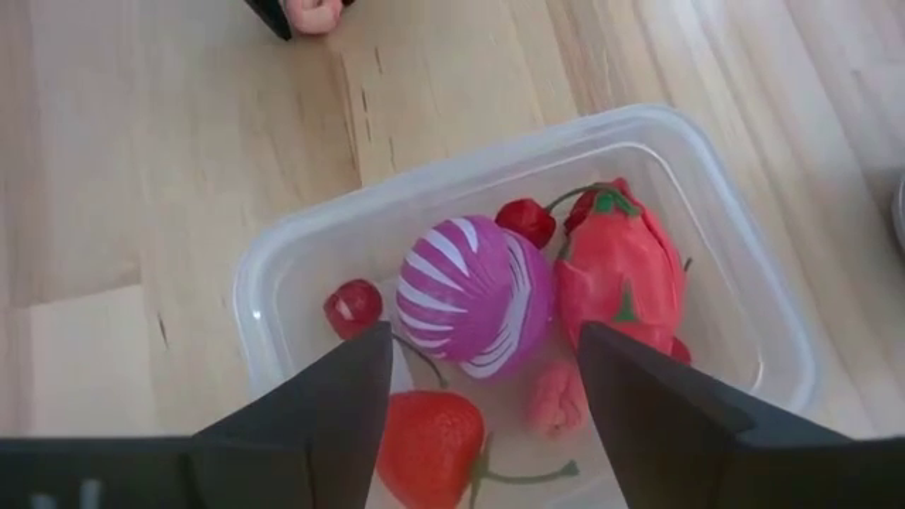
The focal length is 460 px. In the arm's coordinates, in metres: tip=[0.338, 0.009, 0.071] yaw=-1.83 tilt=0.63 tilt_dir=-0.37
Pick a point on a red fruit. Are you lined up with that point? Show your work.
Red fruit: pixel (354, 304)
Where the gripper would land if it went straight down: (469, 349)
Error right in the picture ≈ -0.041 m
Error up in the picture ≈ 0.017 m
Picture right, in the arm's axes = (cos(yaw), sin(yaw)) = (cos(-1.83), sin(-1.83)) = (-0.256, -0.967)
Picture up, in the arm's axes = (-sin(yaw), cos(yaw)) = (0.967, -0.256)
Move = error right × picture right + error up × picture up = -0.041 × (-0.256, -0.967) + 0.017 × (0.967, -0.256) = (0.027, 0.035) m
Goal = tip + move = (0.338, 0.009) + (0.027, 0.035) = (0.365, 0.044) m
Distance to move = √(0.027² + 0.035²) = 0.044 m
Lined up (within 0.02 m)? 0.044 ≥ 0.02, so no
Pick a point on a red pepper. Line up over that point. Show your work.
Red pepper: pixel (620, 275)
Where the gripper would land if it went straight down: (469, 349)
Error right in the picture ≈ 0.051 m
Error up in the picture ≈ 0.025 m
Picture right, in the arm's axes = (cos(yaw), sin(yaw)) = (cos(-1.83), sin(-1.83)) = (-0.256, -0.967)
Picture up, in the arm's axes = (-sin(yaw), cos(yaw)) = (0.967, -0.256)
Move = error right × picture right + error up × picture up = 0.051 × (-0.256, -0.967) + 0.025 × (0.967, -0.256) = (0.011, -0.056) m
Goal = tip + move = (0.338, 0.009) + (0.011, -0.056) = (0.349, -0.047) m
Distance to move = √(0.011² + (-0.056)²) = 0.057 m
Lined up to begin with (within 0.02 m)? 0.057 ≥ 0.02, so no
